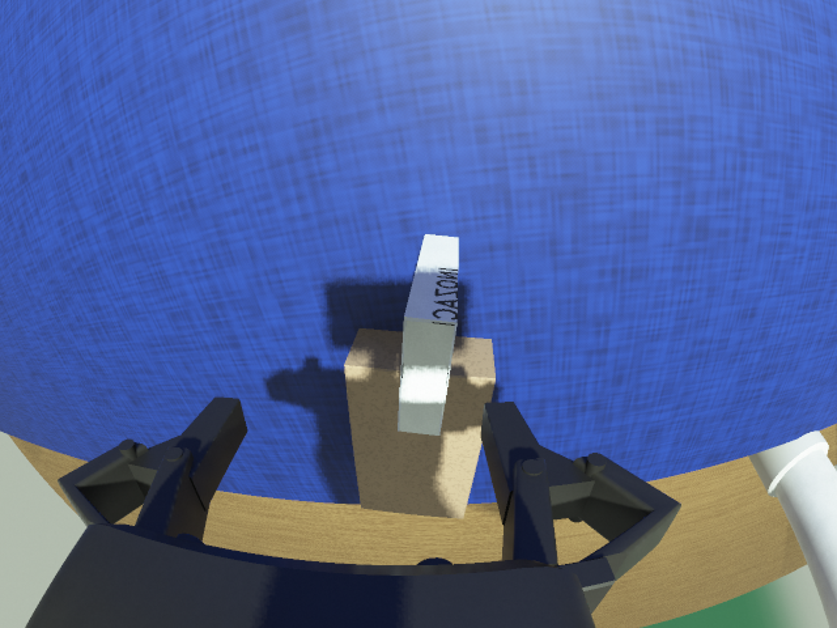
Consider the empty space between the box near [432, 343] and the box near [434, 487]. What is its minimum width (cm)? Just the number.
0.6
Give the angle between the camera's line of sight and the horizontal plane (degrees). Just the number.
59
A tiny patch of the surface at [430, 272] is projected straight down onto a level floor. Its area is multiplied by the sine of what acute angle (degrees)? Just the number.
0
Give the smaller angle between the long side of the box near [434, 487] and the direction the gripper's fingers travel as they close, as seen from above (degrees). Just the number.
89
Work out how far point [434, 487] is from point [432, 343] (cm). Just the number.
15.6
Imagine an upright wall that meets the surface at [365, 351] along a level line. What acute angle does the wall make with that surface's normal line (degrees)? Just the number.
90
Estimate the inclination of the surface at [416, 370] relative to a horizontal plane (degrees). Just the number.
0
